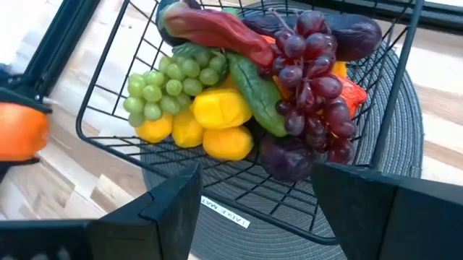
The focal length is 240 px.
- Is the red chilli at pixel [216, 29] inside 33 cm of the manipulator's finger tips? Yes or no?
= Yes.
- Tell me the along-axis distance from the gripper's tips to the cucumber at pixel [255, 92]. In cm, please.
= 13.4
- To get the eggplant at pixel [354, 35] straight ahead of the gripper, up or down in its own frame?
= up
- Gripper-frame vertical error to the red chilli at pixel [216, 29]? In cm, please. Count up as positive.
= 6.7
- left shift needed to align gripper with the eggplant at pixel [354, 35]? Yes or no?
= No.
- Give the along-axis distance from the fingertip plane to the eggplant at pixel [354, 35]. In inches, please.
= 5.4
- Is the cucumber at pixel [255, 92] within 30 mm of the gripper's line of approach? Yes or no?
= Yes.
